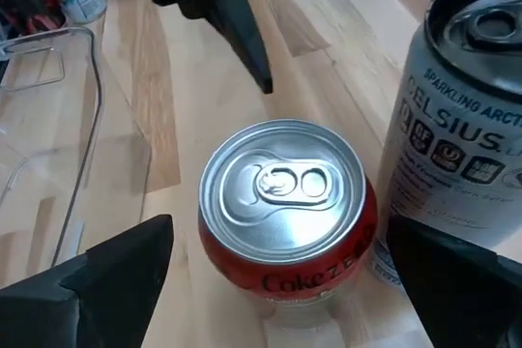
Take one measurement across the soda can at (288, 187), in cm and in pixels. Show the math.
Real span ≈ 6.3 cm
Endpoints: (288, 120), (288, 303)
Span in the image = 303 - 120 = 183 px
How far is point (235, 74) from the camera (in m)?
0.328
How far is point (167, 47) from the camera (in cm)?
38.0
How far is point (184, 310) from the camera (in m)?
0.209
